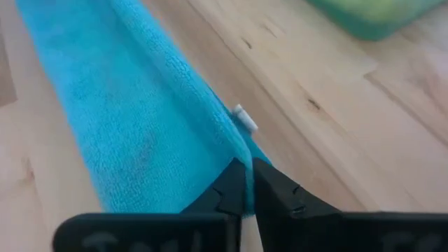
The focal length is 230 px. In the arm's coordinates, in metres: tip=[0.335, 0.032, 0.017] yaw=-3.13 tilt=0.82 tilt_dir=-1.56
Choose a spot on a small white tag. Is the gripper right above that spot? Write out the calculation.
Small white tag: pixel (245, 119)
Going straight down, the gripper lands at: (241, 183)
Offset right in the picture ≈ 0.005 m
Offset up in the picture ≈ 0.044 m
Picture right, in the arm's axes = (cos(yaw), sin(yaw)) = (cos(-3.13), sin(-3.13)) = (-1.000, -0.012)
Picture up, in the arm's axes = (-sin(yaw), cos(yaw)) = (0.012, -1.000)
Move = offset right × picture right + offset up × picture up = 0.005 × (-1.000, -0.012) + 0.044 × (0.012, -1.000) = (-0.004, -0.044) m
New position = tip + move = (0.335, 0.032) + (-0.004, -0.044) = (0.331, -0.012) m
Distance to move = √((-0.004)² + (-0.044)²) = 0.044 m
Lined up (within 0.02 m)? 0.044 ≥ 0.02, so no
